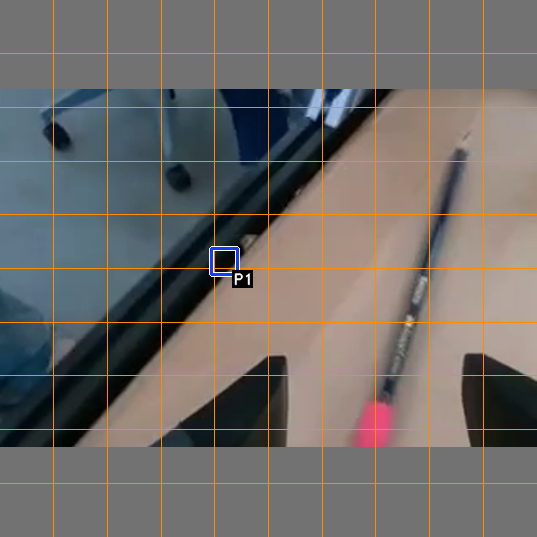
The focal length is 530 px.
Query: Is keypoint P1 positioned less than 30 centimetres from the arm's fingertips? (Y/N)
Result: Y
